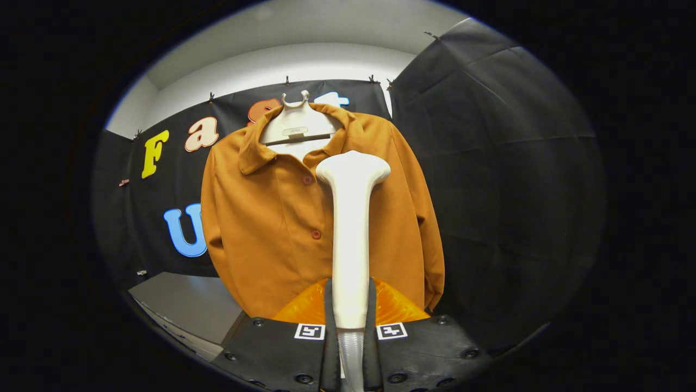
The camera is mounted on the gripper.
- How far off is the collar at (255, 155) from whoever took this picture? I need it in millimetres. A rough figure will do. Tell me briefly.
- Close to 260 millimetres.
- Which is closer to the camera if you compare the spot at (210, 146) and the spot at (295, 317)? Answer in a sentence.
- That's the spot at (295, 317).
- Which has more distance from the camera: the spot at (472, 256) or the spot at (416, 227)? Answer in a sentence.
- I'd go with the spot at (472, 256).
